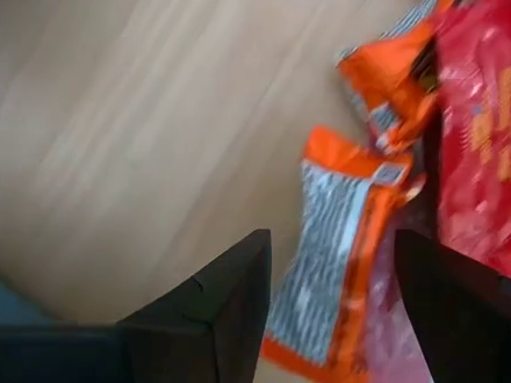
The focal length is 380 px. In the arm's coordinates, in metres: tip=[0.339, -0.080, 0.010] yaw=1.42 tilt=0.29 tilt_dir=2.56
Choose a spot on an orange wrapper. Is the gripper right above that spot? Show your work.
Orange wrapper: pixel (329, 262)
Where the gripper would land: (338, 245)
Offset right in the image ≈ -0.003 m
Offset up in the image ≈ -0.006 m
Image right, in the arm's axes = (cos(yaw), sin(yaw)) = (cos(1.42), sin(1.42)) = (0.150, 0.989)
Image up, in the arm's axes = (-sin(yaw), cos(yaw)) = (-0.989, 0.150)
Move = offset right × image right + offset up × image up = -0.003 × (0.150, 0.989) + (-0.006) × (-0.989, 0.150) = (0.005, -0.004) m
New position = tip + move = (0.339, -0.080) + (0.005, -0.004) = (0.344, -0.084) m
Distance to move = √(0.005² + (-0.004)²) = 0.006 m
Lined up (within 0.02 m)? 0.006 < 0.02, so yes
